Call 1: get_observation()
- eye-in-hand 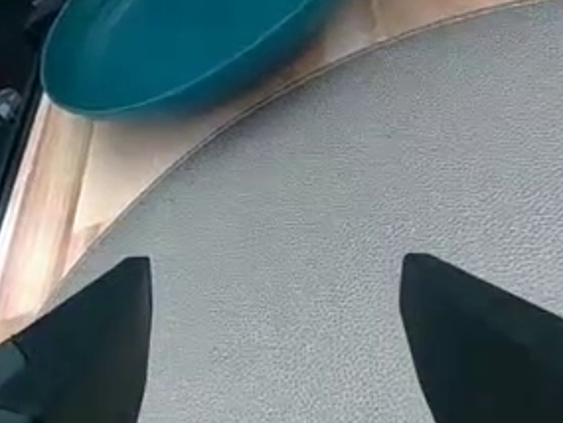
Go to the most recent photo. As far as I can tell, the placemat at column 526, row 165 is 8 inches from the camera.
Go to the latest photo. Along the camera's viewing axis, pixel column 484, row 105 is 9 inches out.
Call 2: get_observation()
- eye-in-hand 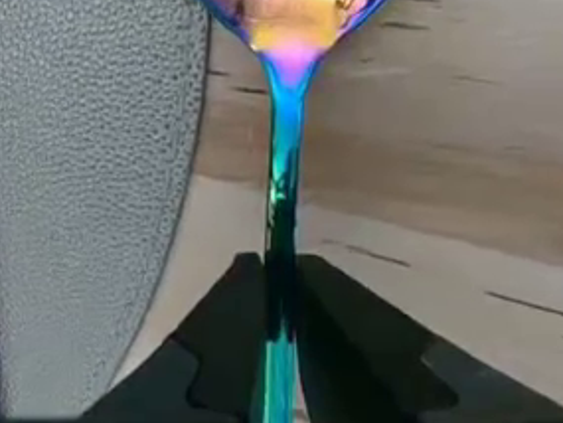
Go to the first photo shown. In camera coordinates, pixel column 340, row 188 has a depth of 9 inches.
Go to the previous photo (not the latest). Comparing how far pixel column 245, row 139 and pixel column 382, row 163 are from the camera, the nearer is pixel column 382, row 163.
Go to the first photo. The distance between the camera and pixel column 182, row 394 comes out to 8 inches.
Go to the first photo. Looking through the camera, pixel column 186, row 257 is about 10 inches away.
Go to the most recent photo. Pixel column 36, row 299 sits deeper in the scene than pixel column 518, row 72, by 1 inch.
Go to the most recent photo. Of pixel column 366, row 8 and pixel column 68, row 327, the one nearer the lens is pixel column 366, row 8.
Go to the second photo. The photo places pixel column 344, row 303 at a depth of 3 inches.
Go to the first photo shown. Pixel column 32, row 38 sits 18 inches from the camera.
